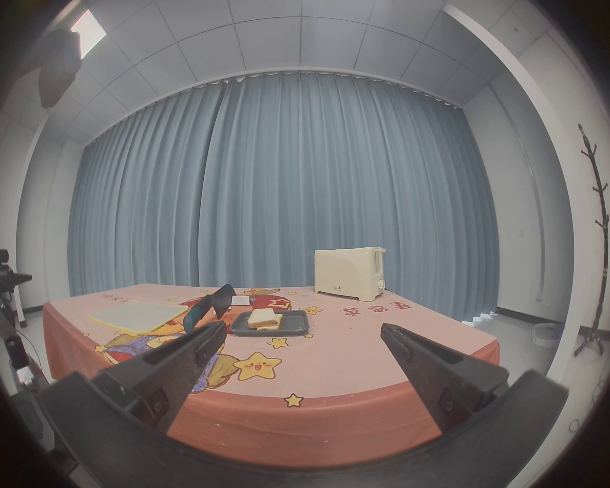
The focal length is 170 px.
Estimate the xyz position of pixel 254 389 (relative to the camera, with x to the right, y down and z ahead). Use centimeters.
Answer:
(-5.9, 16.9, 15.1)

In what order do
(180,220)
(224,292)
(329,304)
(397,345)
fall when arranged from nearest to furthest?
1. (397,345)
2. (224,292)
3. (329,304)
4. (180,220)

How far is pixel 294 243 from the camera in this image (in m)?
1.184

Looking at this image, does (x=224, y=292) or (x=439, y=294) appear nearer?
(x=224, y=292)

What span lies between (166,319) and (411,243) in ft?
4.922

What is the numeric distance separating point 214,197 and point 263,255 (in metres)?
0.627

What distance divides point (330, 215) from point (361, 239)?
0.292 metres

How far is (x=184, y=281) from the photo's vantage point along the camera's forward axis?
3.800 feet

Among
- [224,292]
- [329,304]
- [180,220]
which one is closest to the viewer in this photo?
[224,292]

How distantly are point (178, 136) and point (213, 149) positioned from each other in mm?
549

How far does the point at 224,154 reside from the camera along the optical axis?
121.6cm

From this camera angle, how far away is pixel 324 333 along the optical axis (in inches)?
11.42

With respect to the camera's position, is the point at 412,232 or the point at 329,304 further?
the point at 412,232

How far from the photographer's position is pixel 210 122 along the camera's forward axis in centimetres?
121.7

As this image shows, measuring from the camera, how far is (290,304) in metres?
0.471

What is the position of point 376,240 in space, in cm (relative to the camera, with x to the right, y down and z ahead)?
(53.8, -3.0, 118.6)

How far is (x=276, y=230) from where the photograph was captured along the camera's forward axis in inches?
46.26

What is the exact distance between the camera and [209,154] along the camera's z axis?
1.181 metres

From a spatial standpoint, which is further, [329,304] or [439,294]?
[439,294]

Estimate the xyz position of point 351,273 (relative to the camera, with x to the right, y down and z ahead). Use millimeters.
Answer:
(140, 87, 487)

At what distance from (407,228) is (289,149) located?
3.762 feet

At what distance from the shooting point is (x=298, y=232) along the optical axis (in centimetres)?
118.8

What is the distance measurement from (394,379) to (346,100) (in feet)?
6.240
